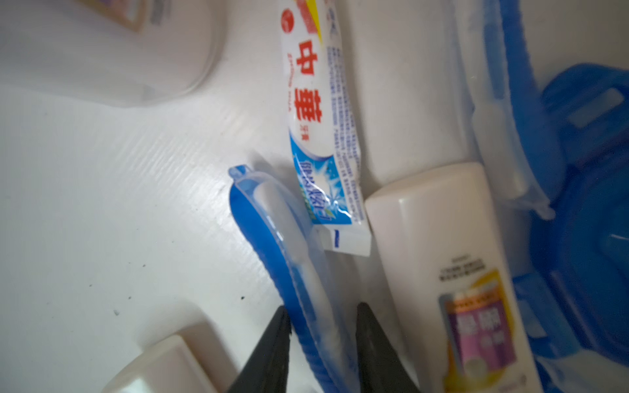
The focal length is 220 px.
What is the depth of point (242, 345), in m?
0.105
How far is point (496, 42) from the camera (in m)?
0.079
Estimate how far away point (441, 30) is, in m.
0.083
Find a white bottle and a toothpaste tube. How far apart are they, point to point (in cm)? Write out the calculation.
White bottle: pixel (450, 354), depth ≈ 7.2 cm
Toothpaste tube: pixel (322, 126), depth ≈ 8.0 cm
Offset in the image plane ≈ 8.4 cm
Depth offset = 8.0 - 7.2 = 0.8 cm
Distance = sqrt(offset in the image plane^2 + depth offset^2) = sqrt(8.4^2 + 0.8^2) = 8.4 cm
